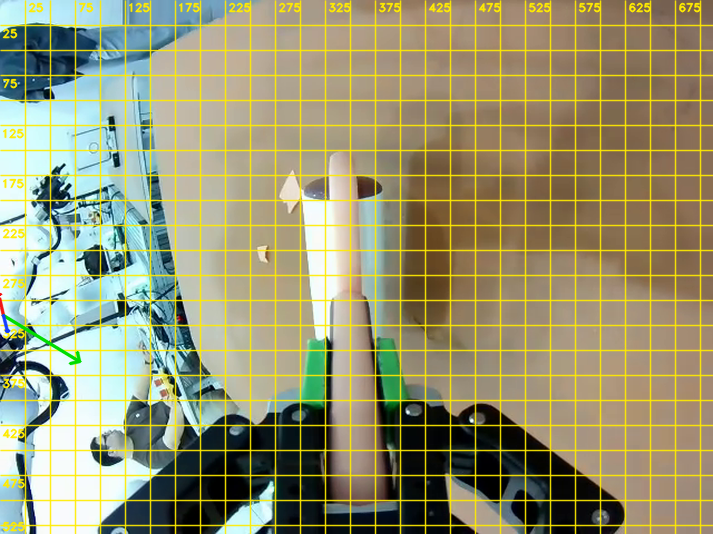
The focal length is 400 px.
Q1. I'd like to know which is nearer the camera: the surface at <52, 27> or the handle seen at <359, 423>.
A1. The handle seen at <359, 423>, I think.

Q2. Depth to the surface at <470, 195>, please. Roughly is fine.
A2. It's 0.20 meters away.

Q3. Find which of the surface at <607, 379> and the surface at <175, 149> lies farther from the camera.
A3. the surface at <175, 149>

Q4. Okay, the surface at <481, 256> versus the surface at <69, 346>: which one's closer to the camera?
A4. The surface at <481, 256> sits closer.

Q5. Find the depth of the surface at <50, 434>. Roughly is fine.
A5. Roughly 2.40 meters.

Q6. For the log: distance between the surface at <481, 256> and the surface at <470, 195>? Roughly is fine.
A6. Looks like 0.03 meters.

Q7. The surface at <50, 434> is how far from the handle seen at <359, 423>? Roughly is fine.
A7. Close to 3.59 meters.

